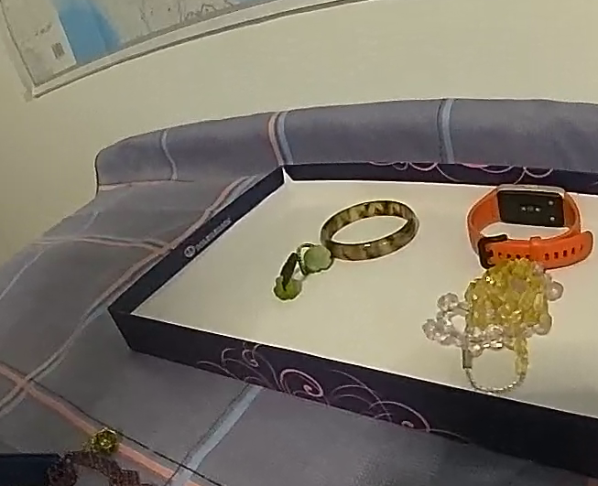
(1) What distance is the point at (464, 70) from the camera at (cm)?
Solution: Approximately 41.7 centimeters.
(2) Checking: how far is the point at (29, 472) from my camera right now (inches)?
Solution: Approximately 9.3 inches.
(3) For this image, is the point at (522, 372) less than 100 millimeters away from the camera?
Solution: No.
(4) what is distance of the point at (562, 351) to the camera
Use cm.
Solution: Approximately 22.6 centimeters.
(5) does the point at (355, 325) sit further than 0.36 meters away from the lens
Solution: No.
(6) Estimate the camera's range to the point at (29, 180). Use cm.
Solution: Approximately 94.6 centimeters.
